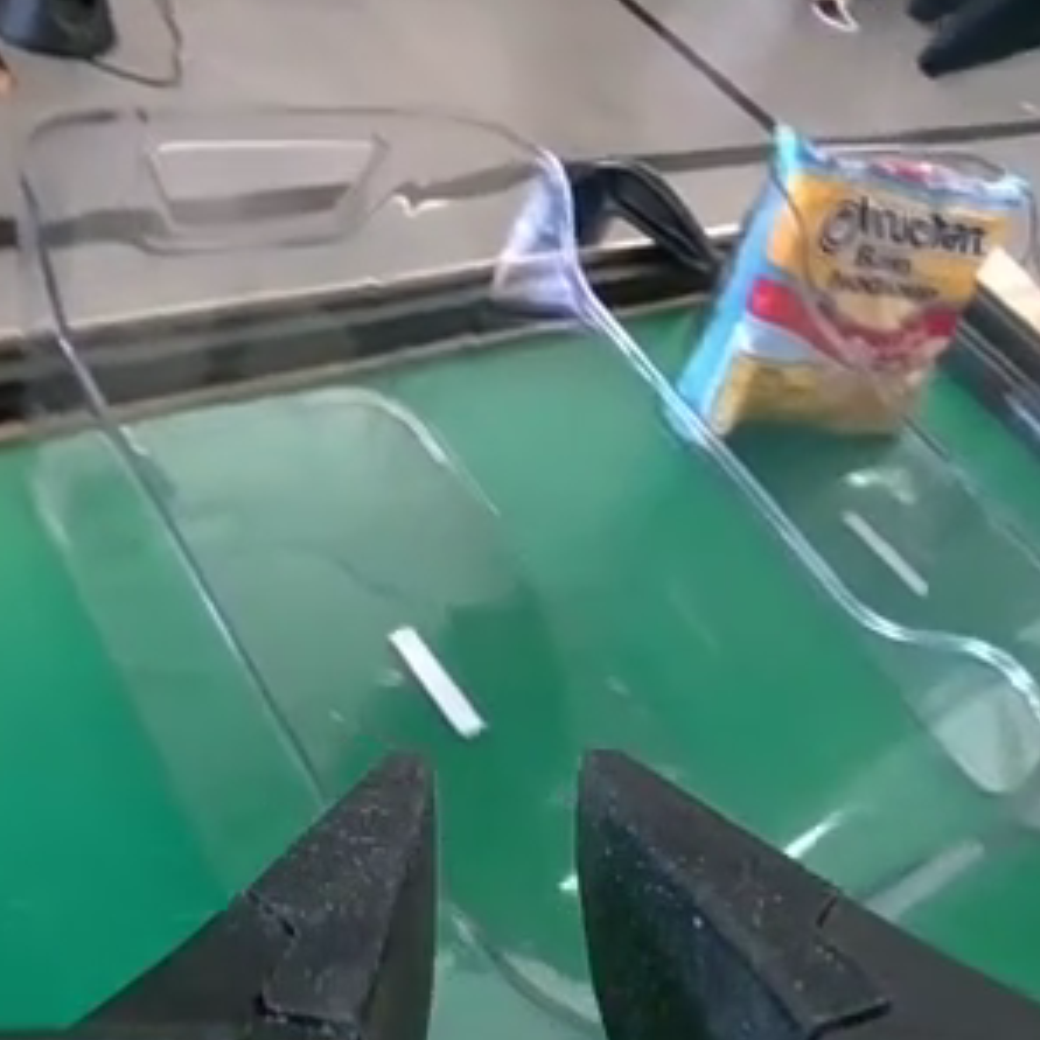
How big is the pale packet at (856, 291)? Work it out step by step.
Actual size: about 10.7 cm
Edges: (799, 426), (914, 155)
Size in the image = sqrt((914 - 799)^2 + (426 - 155)^2) = 294 px
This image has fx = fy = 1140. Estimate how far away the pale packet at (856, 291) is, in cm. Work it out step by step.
Depth = focal length * actual size / size in the image = 1140 * 10.7 / 294 = 41.5 cm
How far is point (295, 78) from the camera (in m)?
2.283
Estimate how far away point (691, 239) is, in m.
0.524
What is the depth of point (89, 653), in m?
0.310
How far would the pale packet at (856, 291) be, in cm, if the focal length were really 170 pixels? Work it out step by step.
Depth = focal length * actual size / size in the image = 170 * 10.7 / 294 = 6.2 cm
